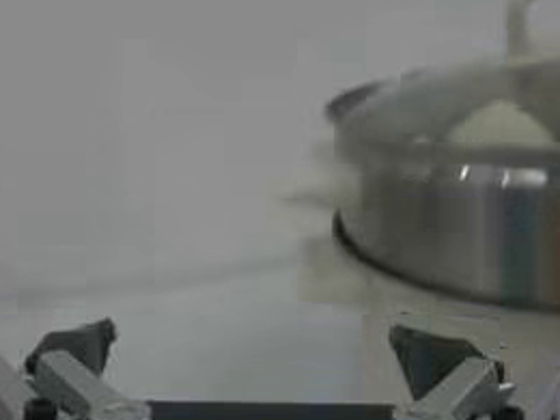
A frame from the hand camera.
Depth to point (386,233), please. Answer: Roughly 360 mm
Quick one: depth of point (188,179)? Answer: Roughly 729 mm
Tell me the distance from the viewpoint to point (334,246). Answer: Roughly 423 mm
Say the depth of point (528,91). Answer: Roughly 491 mm
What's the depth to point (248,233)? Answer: Roughly 751 mm
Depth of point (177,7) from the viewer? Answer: Roughly 679 mm
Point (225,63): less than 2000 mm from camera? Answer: Yes
